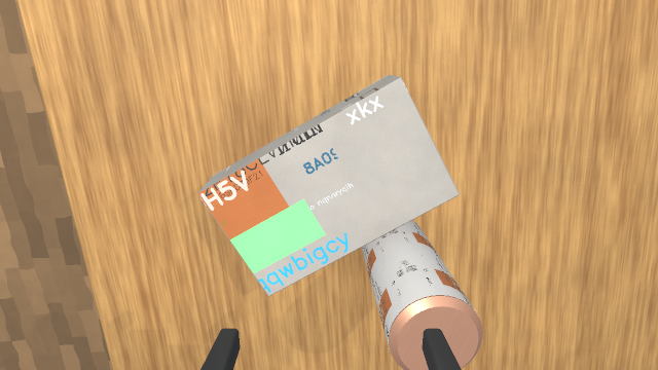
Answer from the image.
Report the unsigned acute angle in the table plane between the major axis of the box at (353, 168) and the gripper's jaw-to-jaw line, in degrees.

29

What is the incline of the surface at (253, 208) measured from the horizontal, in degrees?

0

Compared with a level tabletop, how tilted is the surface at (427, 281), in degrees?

90

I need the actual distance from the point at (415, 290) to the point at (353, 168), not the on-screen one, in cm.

9

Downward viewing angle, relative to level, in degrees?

74

